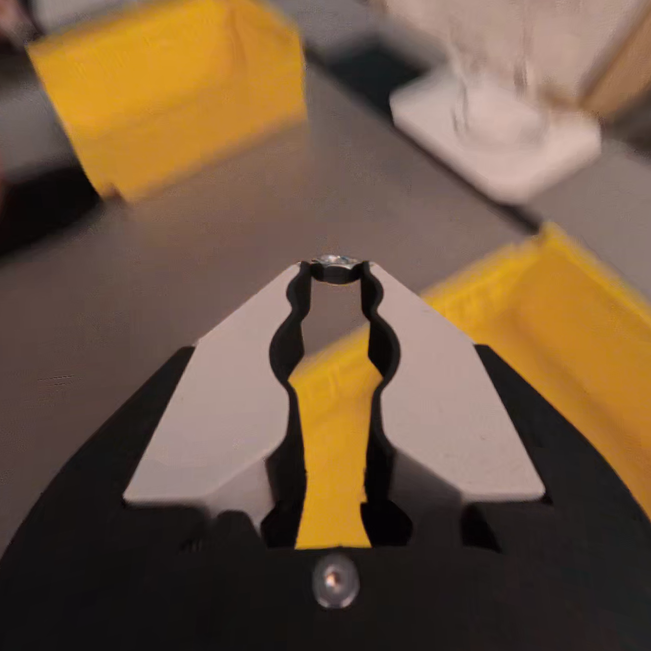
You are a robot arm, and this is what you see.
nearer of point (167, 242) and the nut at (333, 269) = the nut at (333, 269)
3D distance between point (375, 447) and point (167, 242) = 448 millimetres
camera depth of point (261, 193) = 481 millimetres
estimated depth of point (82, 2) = 2216 millimetres
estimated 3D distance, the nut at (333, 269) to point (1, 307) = 465 millimetres
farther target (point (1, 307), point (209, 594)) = point (1, 307)
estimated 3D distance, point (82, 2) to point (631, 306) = 3104 millimetres
